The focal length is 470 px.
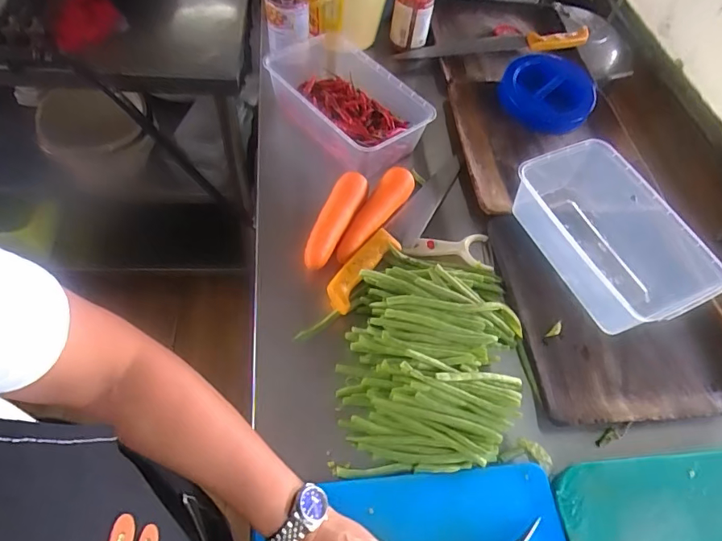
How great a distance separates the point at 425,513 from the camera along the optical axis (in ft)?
1.507

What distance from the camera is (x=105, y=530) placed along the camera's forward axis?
0.703ft

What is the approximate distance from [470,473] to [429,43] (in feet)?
2.562

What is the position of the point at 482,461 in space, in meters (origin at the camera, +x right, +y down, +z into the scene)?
(0.125, 0.198, 0.486)

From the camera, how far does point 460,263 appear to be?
64.8 centimetres

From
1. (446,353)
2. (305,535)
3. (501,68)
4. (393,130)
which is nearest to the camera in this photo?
(305,535)

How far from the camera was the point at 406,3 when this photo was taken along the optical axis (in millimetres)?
868

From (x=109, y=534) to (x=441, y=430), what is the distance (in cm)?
35.0

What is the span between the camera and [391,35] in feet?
2.966

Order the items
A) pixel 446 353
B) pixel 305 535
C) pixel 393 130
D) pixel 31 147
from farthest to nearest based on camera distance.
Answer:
pixel 31 147
pixel 393 130
pixel 446 353
pixel 305 535

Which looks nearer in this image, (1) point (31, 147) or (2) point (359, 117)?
(2) point (359, 117)

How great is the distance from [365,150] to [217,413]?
42.3 cm

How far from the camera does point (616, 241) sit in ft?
2.225

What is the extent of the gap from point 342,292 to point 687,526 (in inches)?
17.07

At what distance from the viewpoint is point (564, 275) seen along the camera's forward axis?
2.115 ft

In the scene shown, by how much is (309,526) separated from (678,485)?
15.41 inches

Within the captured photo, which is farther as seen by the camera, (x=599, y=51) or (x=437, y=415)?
(x=599, y=51)

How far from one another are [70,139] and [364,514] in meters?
1.107

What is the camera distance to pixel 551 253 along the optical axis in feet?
2.153

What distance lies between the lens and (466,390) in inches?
20.27

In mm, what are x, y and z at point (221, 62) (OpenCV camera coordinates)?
(-248, -370, 835)

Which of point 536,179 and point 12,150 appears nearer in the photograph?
point 536,179

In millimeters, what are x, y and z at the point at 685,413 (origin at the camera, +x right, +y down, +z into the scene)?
(376, 166, 545)
